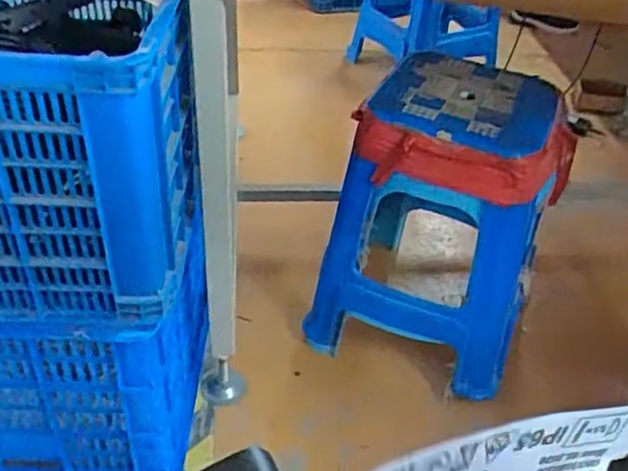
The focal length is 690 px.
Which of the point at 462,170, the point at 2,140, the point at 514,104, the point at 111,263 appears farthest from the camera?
the point at 514,104

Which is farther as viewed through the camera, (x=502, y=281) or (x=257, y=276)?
(x=257, y=276)

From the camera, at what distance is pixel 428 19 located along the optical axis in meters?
2.21

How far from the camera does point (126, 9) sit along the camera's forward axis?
1172mm

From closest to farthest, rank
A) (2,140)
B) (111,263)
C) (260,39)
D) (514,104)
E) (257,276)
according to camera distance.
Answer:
(2,140) → (111,263) → (514,104) → (257,276) → (260,39)

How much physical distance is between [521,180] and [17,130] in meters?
0.66

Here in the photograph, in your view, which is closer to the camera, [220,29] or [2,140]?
[2,140]

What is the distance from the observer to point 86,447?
3.250 feet

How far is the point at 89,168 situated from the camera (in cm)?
70.3

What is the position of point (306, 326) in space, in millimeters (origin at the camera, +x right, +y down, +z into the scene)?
(-15, 172, 1297)

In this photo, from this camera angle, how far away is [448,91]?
1.16 meters

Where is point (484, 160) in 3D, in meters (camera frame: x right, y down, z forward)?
(0.246, -0.108, 0.989)

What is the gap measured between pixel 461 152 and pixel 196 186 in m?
0.40

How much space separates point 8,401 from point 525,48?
7.585ft

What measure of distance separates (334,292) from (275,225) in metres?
0.33

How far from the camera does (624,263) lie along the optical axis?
5.162 ft

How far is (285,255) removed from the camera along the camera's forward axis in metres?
1.53

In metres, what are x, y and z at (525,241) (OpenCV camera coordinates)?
(0.323, 0.009, 1.049)

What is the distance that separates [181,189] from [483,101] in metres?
0.50

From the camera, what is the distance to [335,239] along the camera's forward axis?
3.992ft

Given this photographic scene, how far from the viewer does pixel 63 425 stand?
968 millimetres

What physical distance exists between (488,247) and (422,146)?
0.19 metres

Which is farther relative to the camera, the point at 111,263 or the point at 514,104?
the point at 514,104
